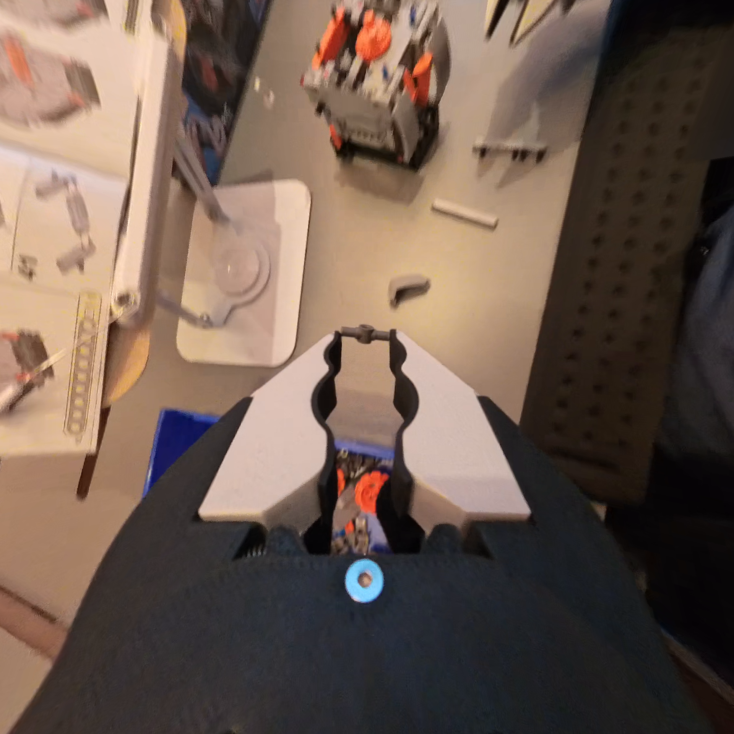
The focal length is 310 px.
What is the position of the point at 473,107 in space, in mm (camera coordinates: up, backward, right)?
(282, -335, 116)

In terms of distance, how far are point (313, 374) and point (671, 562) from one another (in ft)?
1.140

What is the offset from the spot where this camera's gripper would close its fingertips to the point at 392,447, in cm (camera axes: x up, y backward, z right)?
(-10.0, -17.0, 2.6)

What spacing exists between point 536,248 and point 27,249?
0.387 meters

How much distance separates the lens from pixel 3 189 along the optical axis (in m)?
0.167

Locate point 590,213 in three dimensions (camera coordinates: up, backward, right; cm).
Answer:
(13.9, -27.9, 20.3)

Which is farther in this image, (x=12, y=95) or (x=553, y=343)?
(x=553, y=343)

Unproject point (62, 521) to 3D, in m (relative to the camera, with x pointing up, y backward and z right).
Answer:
(-0.210, -0.419, -0.414)

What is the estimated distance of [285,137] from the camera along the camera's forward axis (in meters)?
0.390

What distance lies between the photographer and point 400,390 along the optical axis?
4.12 inches

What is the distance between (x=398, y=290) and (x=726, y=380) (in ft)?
0.930

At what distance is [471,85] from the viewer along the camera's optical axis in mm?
337

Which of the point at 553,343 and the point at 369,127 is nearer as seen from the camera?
the point at 553,343

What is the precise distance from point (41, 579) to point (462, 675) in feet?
2.101

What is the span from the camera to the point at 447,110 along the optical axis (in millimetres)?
342

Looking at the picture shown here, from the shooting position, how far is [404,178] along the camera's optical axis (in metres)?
0.347

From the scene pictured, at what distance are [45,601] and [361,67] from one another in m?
0.728

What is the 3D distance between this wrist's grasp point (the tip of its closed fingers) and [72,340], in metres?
0.184

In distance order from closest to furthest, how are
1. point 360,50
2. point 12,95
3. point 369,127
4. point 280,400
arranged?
1. point 280,400
2. point 12,95
3. point 360,50
4. point 369,127

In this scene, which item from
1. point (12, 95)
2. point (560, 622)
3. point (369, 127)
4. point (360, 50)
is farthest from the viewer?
point (369, 127)

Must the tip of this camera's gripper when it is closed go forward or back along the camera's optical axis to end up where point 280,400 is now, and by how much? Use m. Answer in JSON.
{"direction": "back", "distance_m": 0.060}

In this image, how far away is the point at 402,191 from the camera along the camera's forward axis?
0.346 meters

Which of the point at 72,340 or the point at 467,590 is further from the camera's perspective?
the point at 72,340

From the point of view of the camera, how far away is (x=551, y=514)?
0.062 metres

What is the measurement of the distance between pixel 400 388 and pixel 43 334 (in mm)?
218

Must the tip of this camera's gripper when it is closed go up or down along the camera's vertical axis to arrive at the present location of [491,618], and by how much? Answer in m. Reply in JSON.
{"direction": "down", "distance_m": 0.052}

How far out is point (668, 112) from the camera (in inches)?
10.67
